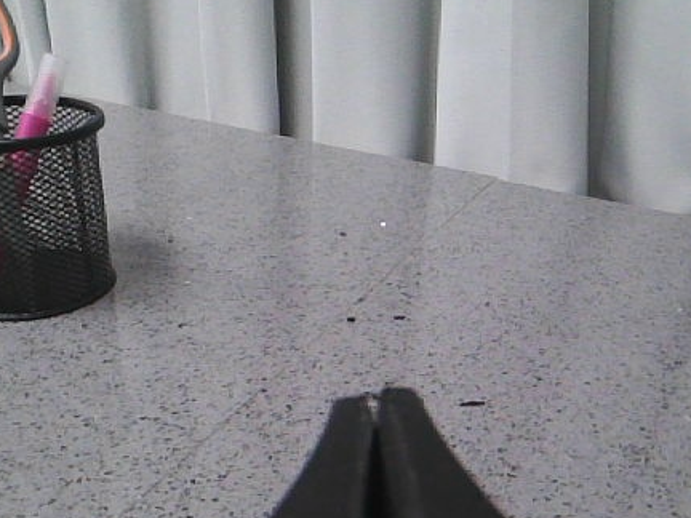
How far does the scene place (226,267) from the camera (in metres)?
0.475

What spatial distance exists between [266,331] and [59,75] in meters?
0.184

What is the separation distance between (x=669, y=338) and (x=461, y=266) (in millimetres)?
130

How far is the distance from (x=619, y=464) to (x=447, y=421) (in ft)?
0.239

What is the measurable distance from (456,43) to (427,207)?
145mm

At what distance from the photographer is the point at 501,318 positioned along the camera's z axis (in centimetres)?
42.7

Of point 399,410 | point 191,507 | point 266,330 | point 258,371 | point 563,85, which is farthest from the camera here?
point 563,85

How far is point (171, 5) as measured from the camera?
2.522 feet

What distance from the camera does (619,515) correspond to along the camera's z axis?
294 mm

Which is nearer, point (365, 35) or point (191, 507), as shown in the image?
point (191, 507)

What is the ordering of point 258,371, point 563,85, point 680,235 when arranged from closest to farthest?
point 258,371
point 680,235
point 563,85

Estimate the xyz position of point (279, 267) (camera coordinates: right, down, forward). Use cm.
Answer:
(-4.0, 0.5, 47.7)

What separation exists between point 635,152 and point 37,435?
1.593 ft

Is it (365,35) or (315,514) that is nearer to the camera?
(315,514)

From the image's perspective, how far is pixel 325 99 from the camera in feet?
2.276

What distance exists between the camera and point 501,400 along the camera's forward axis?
0.358 m

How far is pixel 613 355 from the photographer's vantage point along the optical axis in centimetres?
39.5

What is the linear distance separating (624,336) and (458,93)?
29.1 cm

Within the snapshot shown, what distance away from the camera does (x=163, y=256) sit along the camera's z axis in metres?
0.485

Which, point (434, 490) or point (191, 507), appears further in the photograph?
point (191, 507)

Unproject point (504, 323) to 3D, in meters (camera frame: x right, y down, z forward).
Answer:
(0.086, 0.035, 0.422)

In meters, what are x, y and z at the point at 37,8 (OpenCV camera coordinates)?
(-0.313, -0.255, 0.811)

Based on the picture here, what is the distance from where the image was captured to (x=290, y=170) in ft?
2.085
